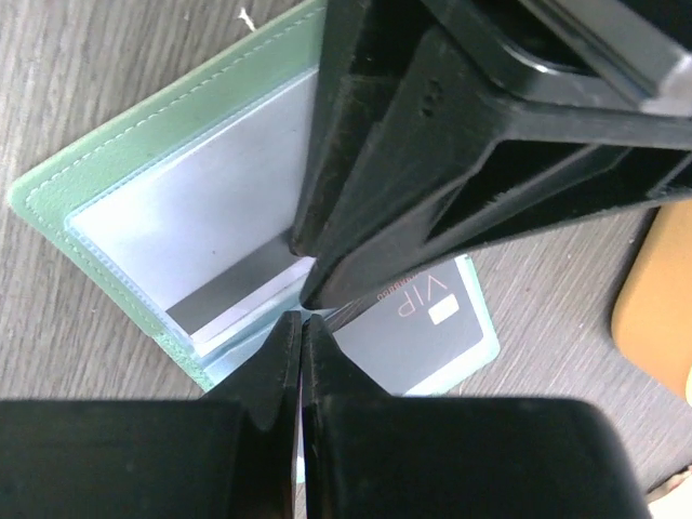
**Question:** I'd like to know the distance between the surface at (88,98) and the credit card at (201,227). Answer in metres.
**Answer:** 0.042

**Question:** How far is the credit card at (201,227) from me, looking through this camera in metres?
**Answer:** 0.128

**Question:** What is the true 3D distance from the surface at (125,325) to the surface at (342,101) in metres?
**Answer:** 0.091

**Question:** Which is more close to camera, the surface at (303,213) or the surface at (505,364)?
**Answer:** surface at (303,213)

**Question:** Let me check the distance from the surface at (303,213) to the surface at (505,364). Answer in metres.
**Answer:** 0.140

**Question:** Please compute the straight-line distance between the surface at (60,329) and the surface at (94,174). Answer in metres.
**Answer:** 0.048

